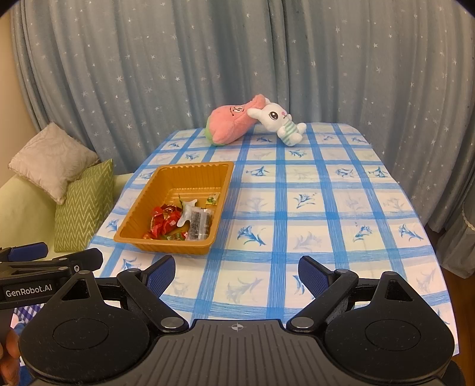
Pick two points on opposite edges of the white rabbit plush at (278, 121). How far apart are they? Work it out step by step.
Real span ≈ 15.8 cm
Edge pixels: (261, 109), (302, 139)
Apparent span = √((302 − 261)² + (139 − 109)²) = 51 px
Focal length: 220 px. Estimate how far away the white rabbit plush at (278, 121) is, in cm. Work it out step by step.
Distance from the camera = focal length × real span ÷ apparent span = 220 × 15.8 ÷ 51 = 68.2 cm
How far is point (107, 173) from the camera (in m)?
1.008
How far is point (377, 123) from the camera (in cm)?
82.9
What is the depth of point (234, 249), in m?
0.427
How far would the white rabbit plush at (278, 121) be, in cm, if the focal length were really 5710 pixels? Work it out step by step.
Distance from the camera = focal length × real span ÷ apparent span = 5710 × 15.8 ÷ 51 = 1769.0 cm
